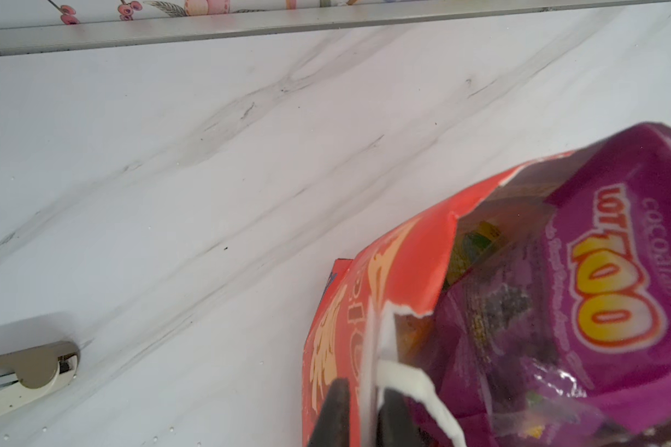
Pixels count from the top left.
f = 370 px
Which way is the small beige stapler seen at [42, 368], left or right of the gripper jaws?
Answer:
left
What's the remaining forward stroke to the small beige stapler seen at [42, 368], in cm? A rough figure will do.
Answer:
12 centimetres
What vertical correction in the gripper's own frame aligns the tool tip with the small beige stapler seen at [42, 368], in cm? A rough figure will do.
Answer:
down 13 centimetres
